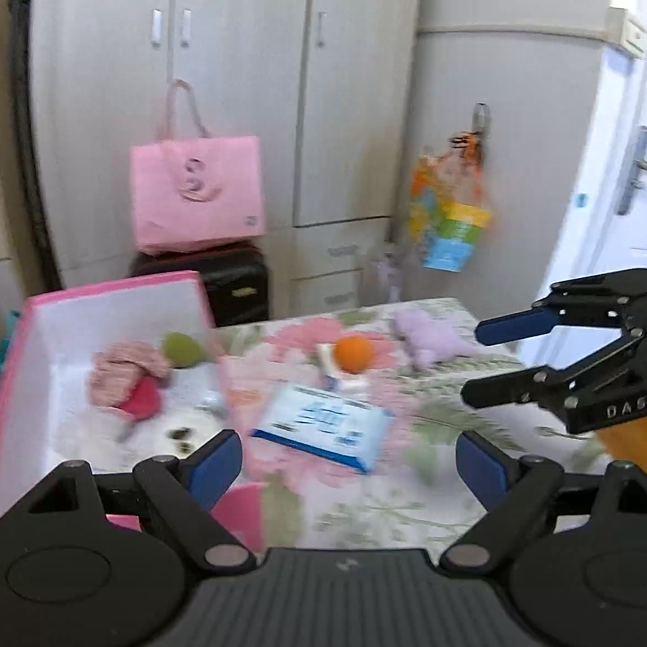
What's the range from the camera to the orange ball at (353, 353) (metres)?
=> 0.452 metres
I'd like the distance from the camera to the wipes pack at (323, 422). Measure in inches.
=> 15.8 inches
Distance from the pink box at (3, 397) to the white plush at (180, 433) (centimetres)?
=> 16.6 centimetres
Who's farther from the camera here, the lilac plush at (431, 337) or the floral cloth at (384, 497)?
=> the lilac plush
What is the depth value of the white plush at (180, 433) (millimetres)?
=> 301 millimetres
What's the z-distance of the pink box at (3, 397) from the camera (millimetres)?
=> 256 millimetres
